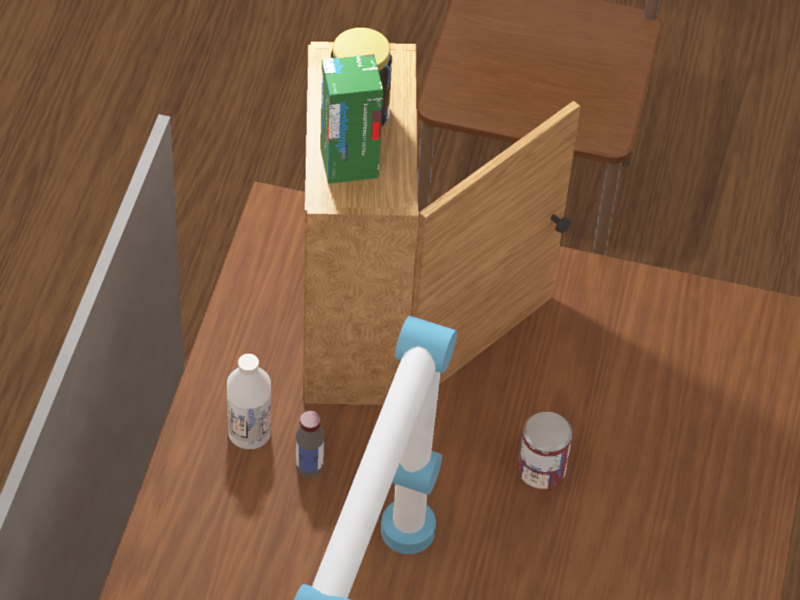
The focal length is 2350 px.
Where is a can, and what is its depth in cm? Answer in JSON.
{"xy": [544, 449], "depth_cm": 350.8}
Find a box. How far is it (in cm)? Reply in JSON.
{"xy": [350, 118], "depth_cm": 323.6}
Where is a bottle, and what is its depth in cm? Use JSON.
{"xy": [309, 445], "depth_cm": 352.0}
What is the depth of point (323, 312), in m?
3.487
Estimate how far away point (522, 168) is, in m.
3.438
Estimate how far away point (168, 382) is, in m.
4.335
